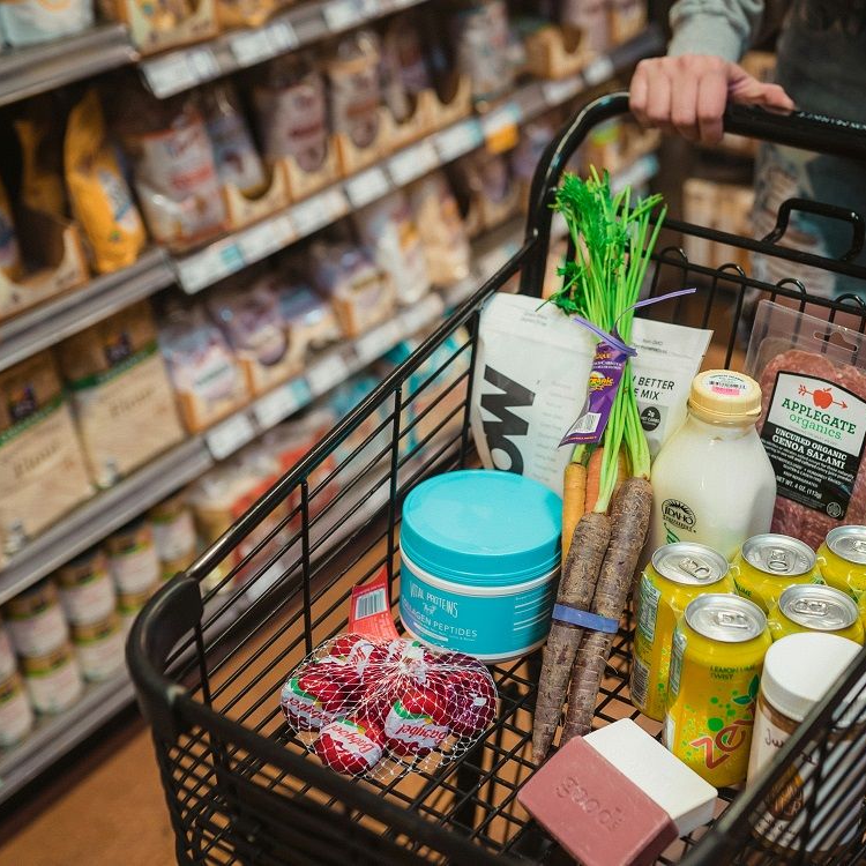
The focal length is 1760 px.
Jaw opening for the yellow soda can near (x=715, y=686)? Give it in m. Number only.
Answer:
0.06
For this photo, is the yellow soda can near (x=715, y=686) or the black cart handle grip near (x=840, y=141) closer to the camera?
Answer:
yellow soda can
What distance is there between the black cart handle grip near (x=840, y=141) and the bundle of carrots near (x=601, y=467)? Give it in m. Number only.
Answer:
0.29
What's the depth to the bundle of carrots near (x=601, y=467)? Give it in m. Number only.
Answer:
1.22
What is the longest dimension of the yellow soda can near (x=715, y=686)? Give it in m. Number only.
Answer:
0.12
